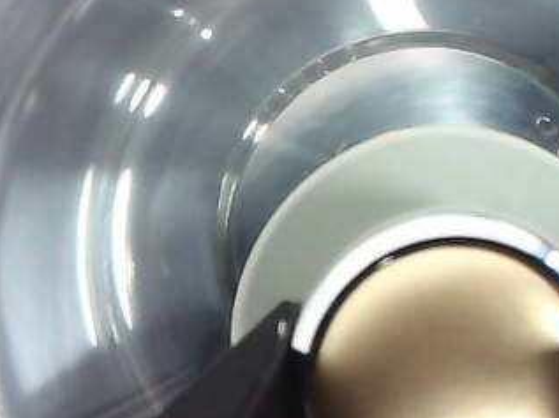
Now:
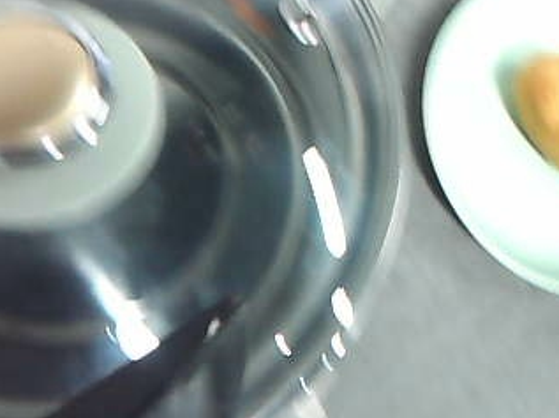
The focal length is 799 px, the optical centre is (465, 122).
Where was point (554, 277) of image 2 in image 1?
out of view
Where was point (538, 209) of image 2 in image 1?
out of view
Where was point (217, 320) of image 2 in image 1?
on the gripper
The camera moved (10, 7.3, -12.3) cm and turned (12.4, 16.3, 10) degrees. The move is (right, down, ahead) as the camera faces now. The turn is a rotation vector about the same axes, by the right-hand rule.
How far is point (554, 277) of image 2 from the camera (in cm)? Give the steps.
Match in image 1: out of view, so can't triangulate
Estimated depth ≈ 45.3 cm
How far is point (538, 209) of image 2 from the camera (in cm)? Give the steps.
Match in image 1: out of view, so can't triangulate
Estimated depth ≈ 47.6 cm
